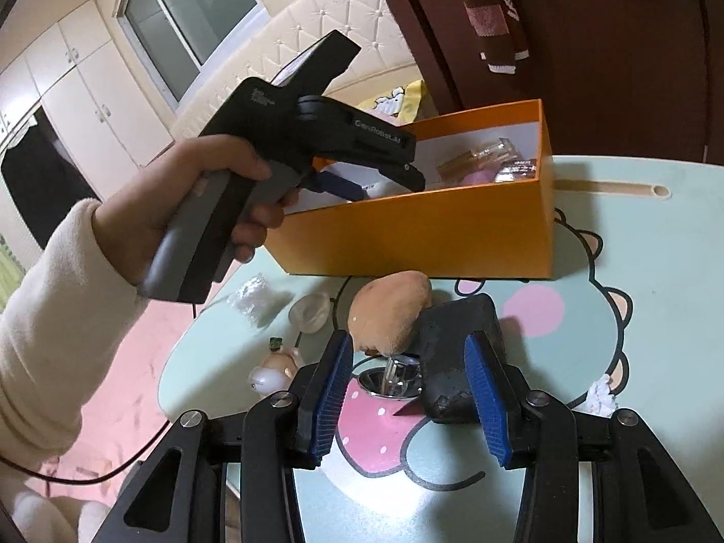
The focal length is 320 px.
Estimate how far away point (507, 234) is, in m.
0.154
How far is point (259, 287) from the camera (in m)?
0.292
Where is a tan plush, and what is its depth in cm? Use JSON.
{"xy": [386, 308], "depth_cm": 16.9}
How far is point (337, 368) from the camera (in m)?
0.094
